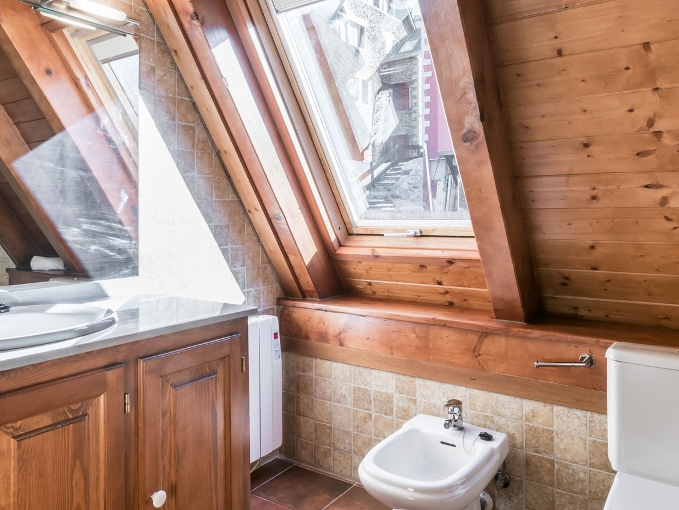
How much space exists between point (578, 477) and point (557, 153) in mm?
1149

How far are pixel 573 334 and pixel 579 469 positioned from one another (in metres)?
0.48

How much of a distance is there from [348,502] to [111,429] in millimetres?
1412

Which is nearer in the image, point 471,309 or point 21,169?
point 21,169

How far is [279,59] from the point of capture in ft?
7.74

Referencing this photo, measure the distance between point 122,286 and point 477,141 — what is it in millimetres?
1372

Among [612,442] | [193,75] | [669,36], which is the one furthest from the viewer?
[193,75]

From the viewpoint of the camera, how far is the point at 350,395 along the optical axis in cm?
275

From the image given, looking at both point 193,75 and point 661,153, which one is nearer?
point 661,153

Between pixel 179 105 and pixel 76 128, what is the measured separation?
1.62 ft

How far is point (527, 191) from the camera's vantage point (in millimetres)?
2150

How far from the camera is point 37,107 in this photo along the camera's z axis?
1888mm

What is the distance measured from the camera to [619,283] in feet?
7.31

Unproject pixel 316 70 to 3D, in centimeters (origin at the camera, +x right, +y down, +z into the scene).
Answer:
(-10, -76, 237)

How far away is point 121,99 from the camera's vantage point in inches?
84.4

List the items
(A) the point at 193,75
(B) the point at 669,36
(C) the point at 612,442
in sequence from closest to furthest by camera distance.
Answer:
(B) the point at 669,36 < (C) the point at 612,442 < (A) the point at 193,75

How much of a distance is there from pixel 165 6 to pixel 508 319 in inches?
69.4

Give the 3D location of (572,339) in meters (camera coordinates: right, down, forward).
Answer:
(0.80, 0.29, 2.15)

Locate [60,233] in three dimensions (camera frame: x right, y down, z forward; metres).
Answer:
(-0.97, -0.07, 1.97)

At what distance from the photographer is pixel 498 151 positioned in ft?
6.43

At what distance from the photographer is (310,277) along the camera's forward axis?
2.76 meters

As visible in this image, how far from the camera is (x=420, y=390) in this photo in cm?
256
